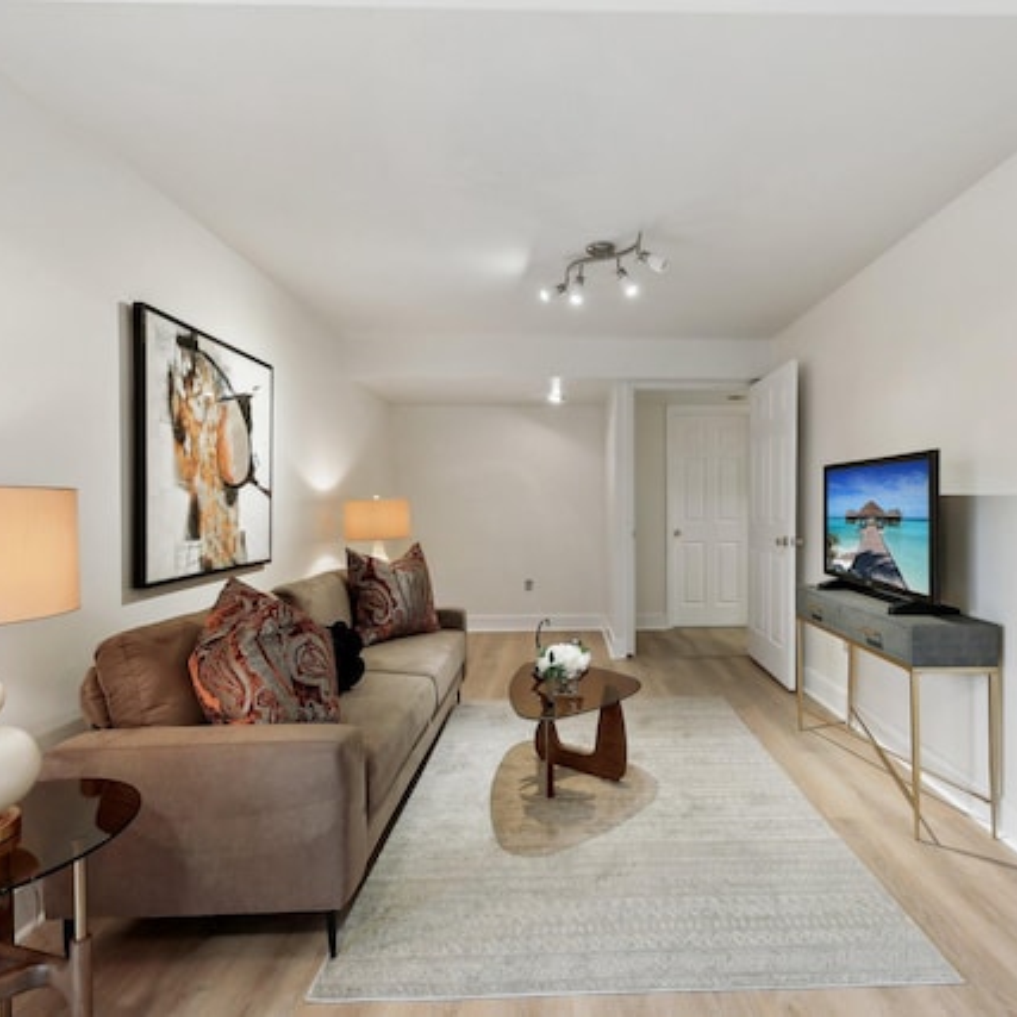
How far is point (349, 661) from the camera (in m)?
2.566
